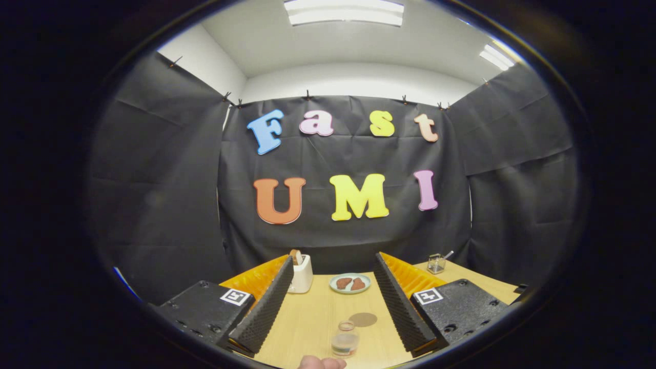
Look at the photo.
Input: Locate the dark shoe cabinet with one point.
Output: There isn't a dark shoe cabinet in this view.
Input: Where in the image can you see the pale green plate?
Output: x=349, y=289
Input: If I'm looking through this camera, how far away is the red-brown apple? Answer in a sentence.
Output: There isn't a red-brown apple in this view.
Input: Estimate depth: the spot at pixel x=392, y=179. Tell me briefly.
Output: Maybe 100.0 cm.
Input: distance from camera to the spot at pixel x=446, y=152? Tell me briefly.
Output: Approximately 103.4 cm.
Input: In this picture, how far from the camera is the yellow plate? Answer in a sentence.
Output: I don't see any yellow plate in this image.
